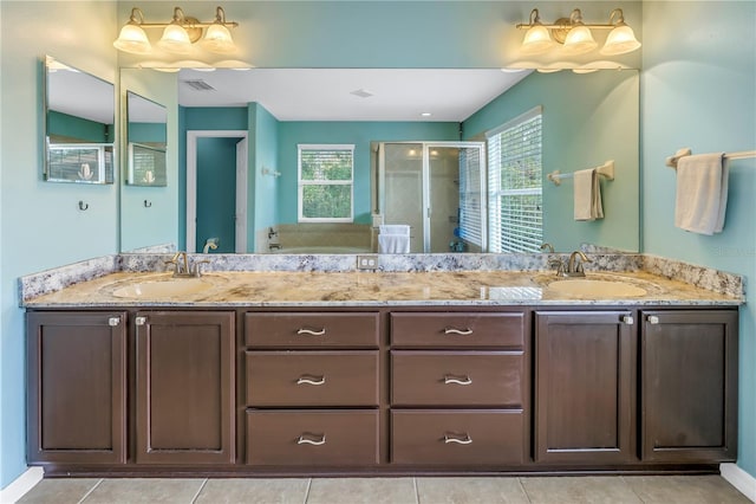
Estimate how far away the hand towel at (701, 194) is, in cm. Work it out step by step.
Opposite edges: (703, 154), (700, 234)
Real span ≈ 35.6 cm
Span in the image = √((703 − 700)² + (234 − 154)²) = 80 px
Focal length ≈ 470 px
Depth = focal length × real span / span in the image = 470 × 35.6 / 80 = 209.2 cm
